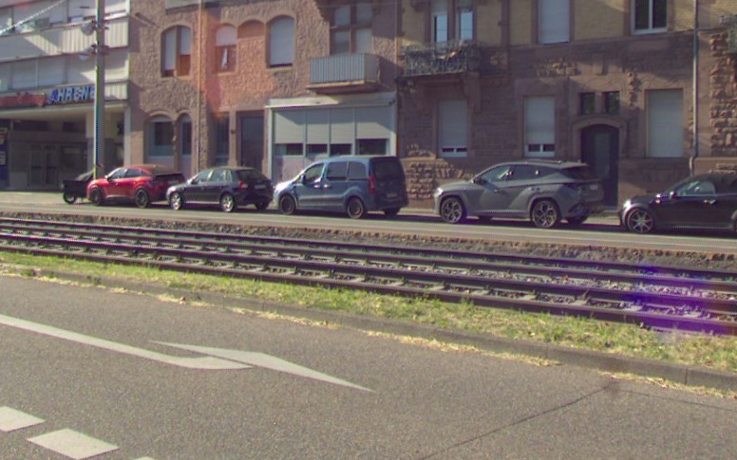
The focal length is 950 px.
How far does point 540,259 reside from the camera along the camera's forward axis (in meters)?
15.0

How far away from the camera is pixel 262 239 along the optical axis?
18624mm

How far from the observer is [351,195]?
27007mm

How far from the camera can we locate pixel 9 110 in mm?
46520

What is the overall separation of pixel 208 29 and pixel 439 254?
24.1 metres

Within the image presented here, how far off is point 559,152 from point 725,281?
1542cm

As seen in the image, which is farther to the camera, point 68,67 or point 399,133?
point 68,67

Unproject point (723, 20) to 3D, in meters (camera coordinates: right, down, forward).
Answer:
(9.35, -5.38, 25.05)

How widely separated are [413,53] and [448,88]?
158cm

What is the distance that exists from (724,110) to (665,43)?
2.47m

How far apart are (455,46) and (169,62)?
14.4 meters

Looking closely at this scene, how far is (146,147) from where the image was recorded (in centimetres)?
4043

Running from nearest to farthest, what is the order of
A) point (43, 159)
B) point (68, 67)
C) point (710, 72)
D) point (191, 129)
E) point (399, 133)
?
point (710, 72) < point (399, 133) < point (191, 129) < point (68, 67) < point (43, 159)

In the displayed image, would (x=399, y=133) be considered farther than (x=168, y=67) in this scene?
No

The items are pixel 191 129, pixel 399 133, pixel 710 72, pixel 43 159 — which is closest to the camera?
pixel 710 72

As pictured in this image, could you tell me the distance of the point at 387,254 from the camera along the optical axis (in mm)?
14956

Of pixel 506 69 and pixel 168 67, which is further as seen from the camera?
pixel 168 67

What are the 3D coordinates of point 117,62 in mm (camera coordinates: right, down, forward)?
(-11220, -7284, 41378)

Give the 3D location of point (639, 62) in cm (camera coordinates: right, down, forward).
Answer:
(762, -461, 2675)

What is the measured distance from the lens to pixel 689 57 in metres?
25.8

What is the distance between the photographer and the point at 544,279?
12.7m

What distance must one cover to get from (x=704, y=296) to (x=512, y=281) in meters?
2.25

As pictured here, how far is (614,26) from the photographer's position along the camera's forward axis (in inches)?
1066
